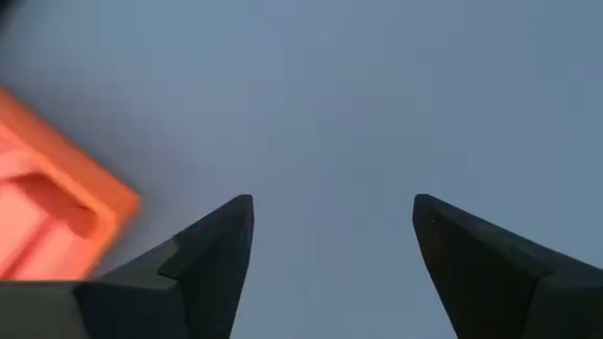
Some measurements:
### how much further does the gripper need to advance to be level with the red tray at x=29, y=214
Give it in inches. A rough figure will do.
2 in.

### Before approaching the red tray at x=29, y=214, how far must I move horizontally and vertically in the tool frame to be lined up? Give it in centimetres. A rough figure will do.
16 cm to the left and 4 cm down.

